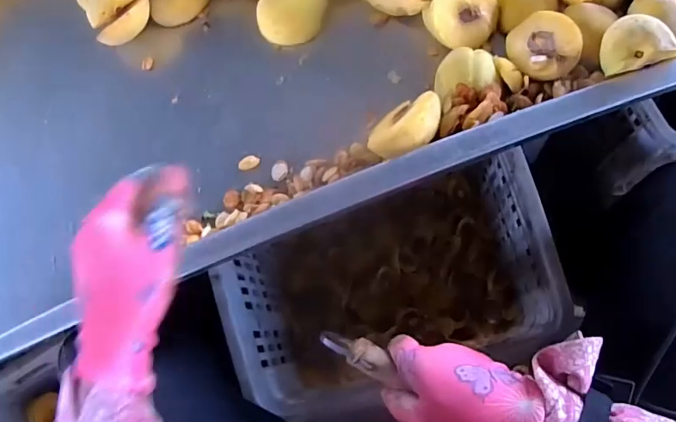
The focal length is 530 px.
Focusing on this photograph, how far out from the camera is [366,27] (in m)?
0.479

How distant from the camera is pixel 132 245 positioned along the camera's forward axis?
0.945 ft

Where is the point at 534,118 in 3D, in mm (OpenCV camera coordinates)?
(144, -71, 370)

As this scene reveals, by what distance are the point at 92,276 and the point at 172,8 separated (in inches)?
13.01

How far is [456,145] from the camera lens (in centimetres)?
37.8

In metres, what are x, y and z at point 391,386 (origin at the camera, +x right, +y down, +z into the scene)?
(0.039, 0.130, 0.378)

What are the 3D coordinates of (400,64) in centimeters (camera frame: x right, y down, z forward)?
(5.5, -13.1, 46.0)

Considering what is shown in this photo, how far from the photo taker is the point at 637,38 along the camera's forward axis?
0.342 m

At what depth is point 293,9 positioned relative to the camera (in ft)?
1.529

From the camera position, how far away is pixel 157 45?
20.64 inches

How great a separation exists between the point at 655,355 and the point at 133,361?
0.357 metres

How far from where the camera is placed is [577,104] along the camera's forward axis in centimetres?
36.5

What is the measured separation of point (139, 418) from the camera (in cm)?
27.2

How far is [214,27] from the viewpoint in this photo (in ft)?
1.705
